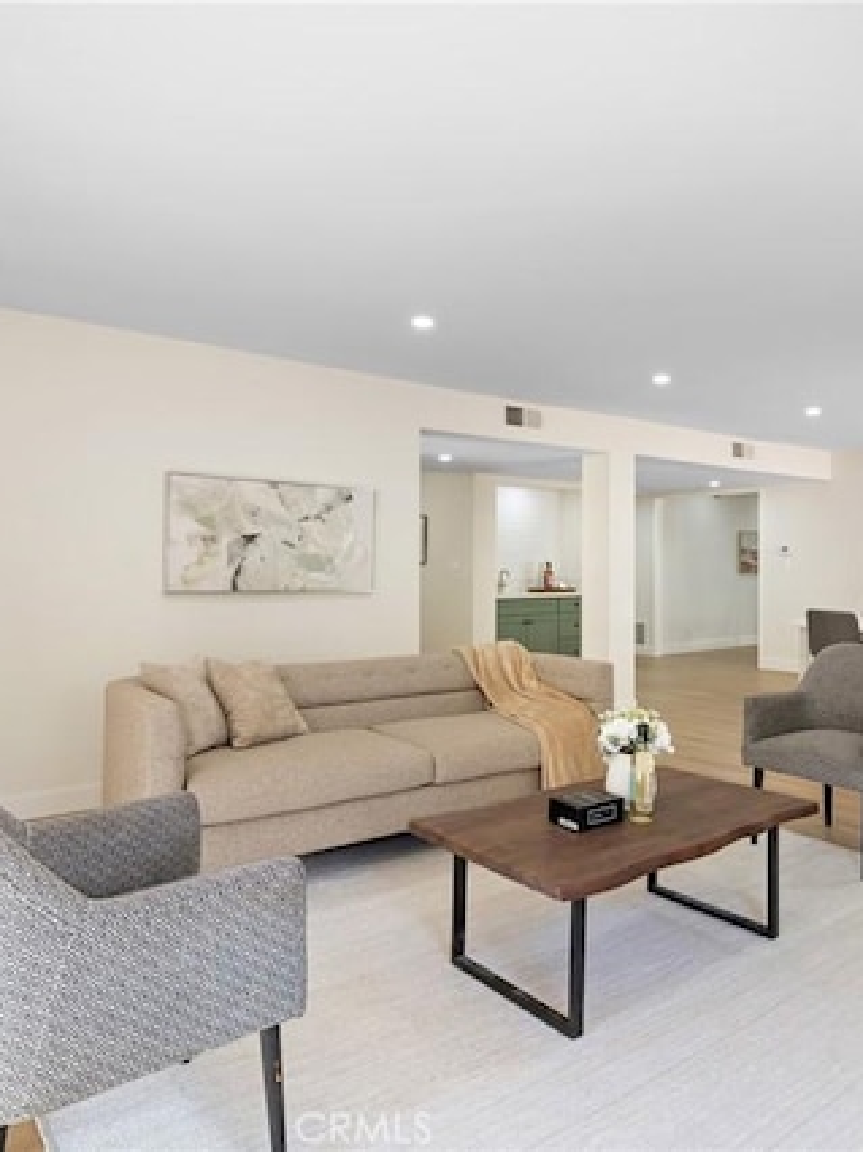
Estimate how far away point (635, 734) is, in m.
2.65
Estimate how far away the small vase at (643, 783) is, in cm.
261.7
